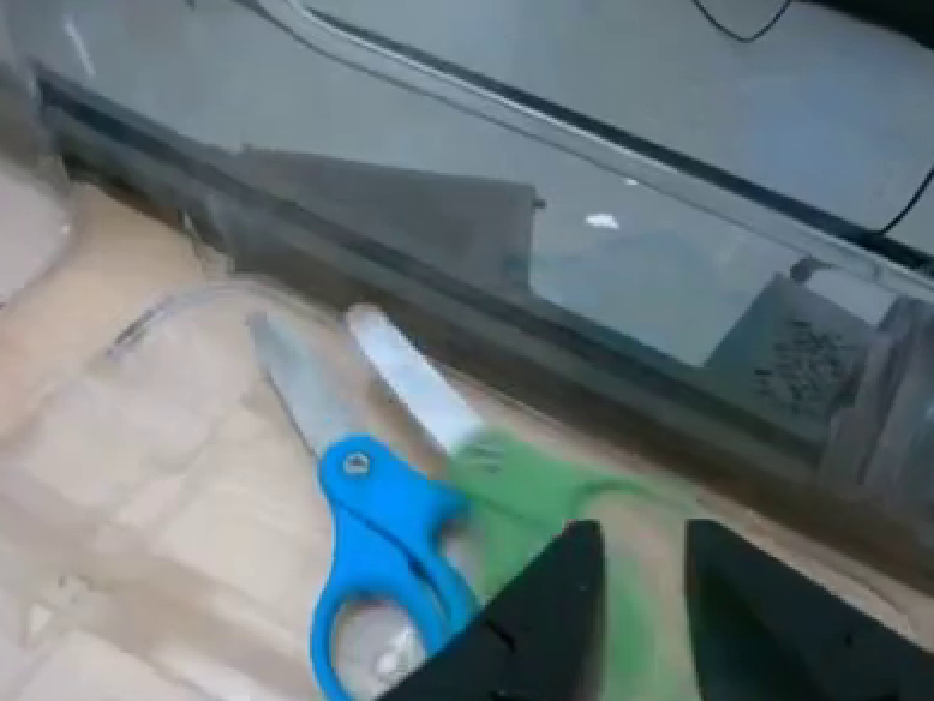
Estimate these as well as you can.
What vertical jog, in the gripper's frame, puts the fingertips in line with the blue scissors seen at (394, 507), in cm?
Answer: down: 2.6 centimeters
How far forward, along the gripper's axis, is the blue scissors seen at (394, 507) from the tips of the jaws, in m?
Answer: 0.061 meters
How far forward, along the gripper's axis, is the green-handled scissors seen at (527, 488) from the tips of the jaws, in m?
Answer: 0.071 meters
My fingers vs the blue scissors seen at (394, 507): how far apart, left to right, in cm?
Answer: left: 4.9 centimeters
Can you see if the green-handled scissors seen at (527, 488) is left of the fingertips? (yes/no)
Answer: yes
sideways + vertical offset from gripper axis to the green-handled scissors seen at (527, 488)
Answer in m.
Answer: left: 0.020 meters and down: 0.025 meters
